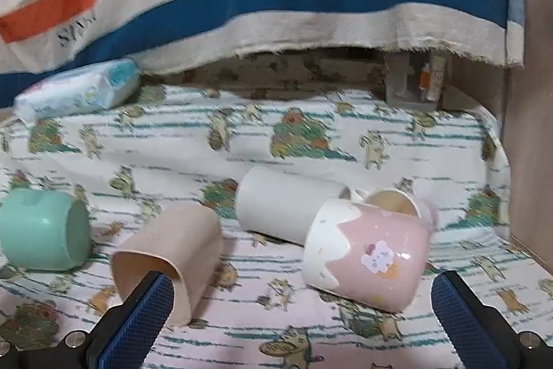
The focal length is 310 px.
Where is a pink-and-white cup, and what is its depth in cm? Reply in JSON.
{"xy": [364, 253], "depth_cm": 22.3}
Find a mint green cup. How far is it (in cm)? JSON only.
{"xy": [43, 226], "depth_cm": 22.1}
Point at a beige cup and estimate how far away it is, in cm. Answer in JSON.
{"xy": [178, 244], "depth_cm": 22.2}
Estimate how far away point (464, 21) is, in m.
0.29
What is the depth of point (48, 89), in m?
0.34
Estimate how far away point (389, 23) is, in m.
0.33
